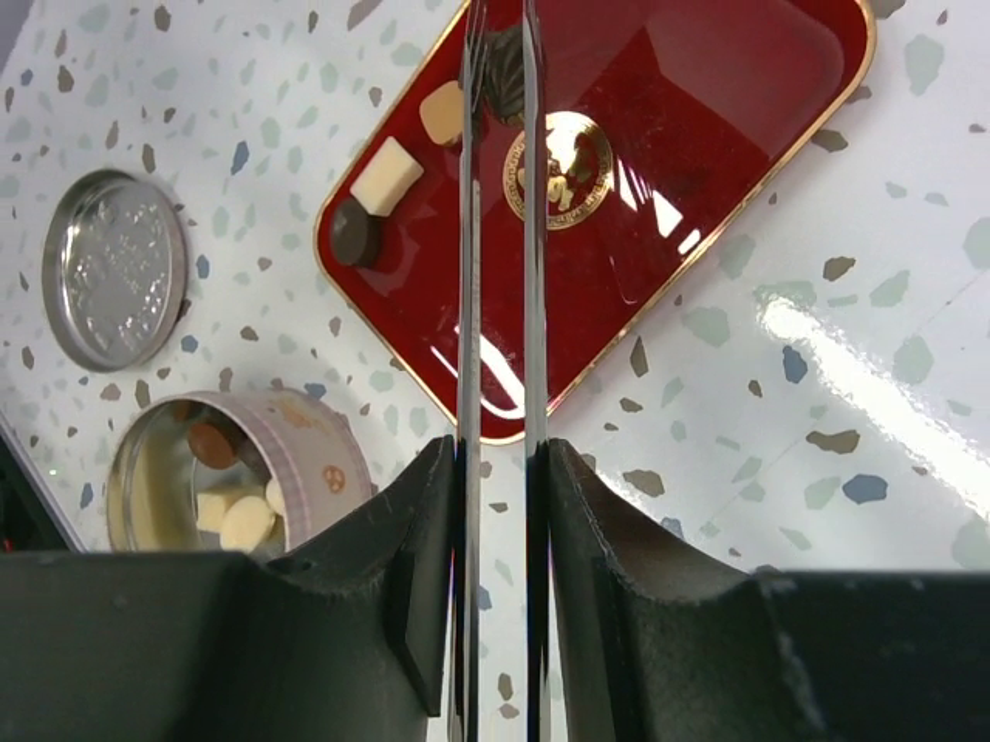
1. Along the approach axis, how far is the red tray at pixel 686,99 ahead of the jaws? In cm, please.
18.4cm.
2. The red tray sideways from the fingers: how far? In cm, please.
8.0cm to the right.
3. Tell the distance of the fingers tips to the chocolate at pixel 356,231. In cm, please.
20.7cm.
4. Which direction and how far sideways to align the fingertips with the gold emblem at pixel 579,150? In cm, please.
3.5cm to the right.
